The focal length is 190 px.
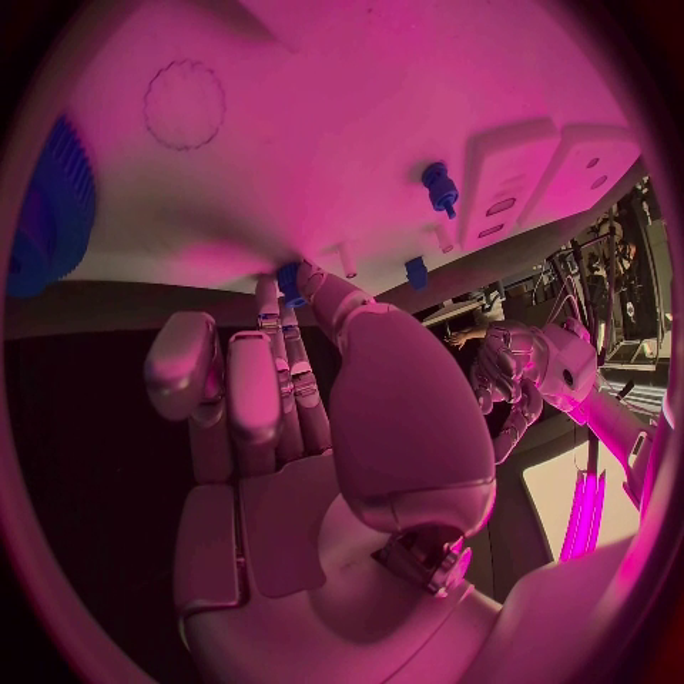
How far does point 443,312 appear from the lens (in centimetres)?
142.7

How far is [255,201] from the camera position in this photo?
2.72 inches

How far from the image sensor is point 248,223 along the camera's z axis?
79 millimetres

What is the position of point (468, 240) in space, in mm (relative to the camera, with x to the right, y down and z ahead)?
(114, -71, 136)

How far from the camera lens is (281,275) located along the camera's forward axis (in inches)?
4.95

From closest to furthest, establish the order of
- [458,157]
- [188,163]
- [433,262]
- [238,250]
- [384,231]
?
1. [188,163]
2. [458,157]
3. [238,250]
4. [384,231]
5. [433,262]

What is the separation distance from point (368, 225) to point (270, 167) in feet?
0.227

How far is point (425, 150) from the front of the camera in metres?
0.062

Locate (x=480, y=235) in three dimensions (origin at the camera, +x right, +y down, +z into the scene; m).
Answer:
(0.127, -0.075, 0.131)

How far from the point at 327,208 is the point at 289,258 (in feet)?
0.140

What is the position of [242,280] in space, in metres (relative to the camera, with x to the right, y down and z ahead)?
(-0.066, -0.035, 0.124)

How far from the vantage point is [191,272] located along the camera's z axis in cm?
9.3

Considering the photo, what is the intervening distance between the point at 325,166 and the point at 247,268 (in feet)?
0.248

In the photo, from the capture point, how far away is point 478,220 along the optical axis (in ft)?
0.349

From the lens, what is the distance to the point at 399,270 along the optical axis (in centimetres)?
19.6

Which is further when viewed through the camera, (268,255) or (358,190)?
(268,255)

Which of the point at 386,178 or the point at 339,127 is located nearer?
the point at 339,127

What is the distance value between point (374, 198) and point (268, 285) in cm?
8.0

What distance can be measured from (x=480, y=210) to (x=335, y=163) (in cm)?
10.3

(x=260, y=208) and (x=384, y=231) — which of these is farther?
(x=384, y=231)

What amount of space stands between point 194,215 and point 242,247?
0.034 meters

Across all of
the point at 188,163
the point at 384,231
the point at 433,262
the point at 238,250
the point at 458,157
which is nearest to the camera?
the point at 188,163

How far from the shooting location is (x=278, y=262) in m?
0.120
